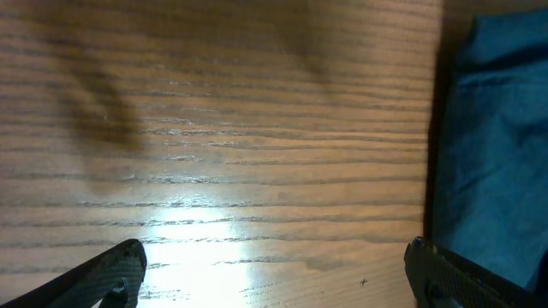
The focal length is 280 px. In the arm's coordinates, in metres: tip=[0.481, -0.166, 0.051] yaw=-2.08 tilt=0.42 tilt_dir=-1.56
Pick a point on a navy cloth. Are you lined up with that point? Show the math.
Navy cloth: pixel (505, 54)
Where the gripper would land: (235, 192)
Gap right in the image ~ 0.153 m
Gap up in the image ~ 0.074 m
Image right, in the arm's axes = (cos(yaw), sin(yaw)) = (cos(-2.08), sin(-2.08)) = (-0.487, -0.873)
Image up, in the arm's axes = (-sin(yaw), cos(yaw)) = (0.873, -0.487)
Move = gap right * image right + gap up * image up = 0.153 * (-0.487, -0.873) + 0.074 * (0.873, -0.487) = (-0.010, -0.170) m
New position = tip + move = (0.481, -0.166) + (-0.010, -0.170) = (0.471, -0.336) m
Distance to move = sqrt((-0.010)**2 + (-0.170)**2) = 0.170 m
Lined up (within 0.02 m)? 0.170 >= 0.02, so no
